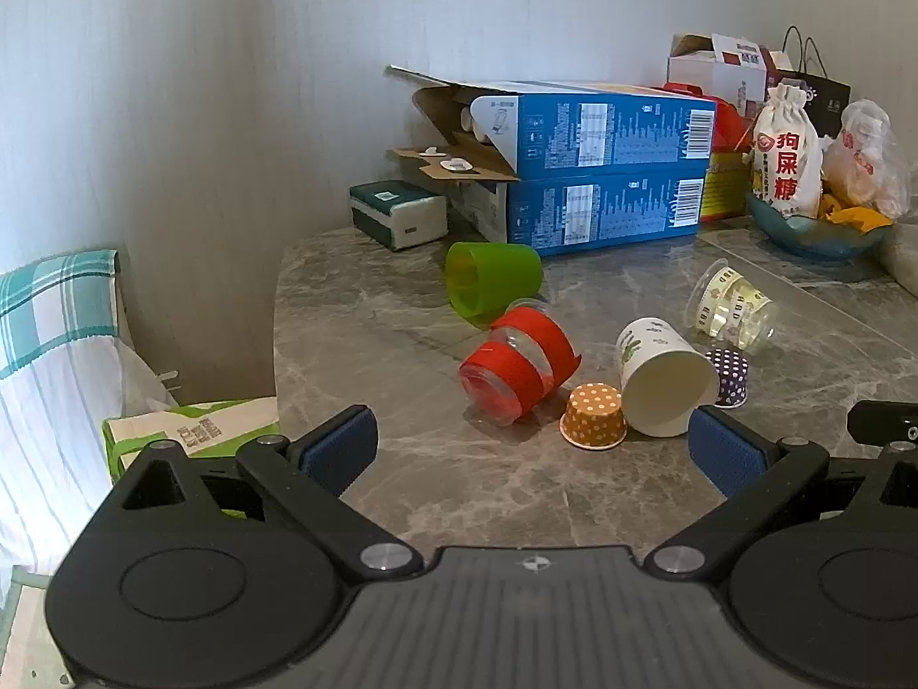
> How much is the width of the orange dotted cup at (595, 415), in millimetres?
approx. 47mm
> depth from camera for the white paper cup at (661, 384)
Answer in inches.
approx. 13.0in
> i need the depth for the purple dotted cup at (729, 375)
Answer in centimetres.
approx. 36.6cm
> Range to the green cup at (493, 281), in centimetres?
approx. 47.7cm
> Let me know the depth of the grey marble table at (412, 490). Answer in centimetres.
approx. 30.0cm
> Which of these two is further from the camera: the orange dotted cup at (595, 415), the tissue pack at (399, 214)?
the tissue pack
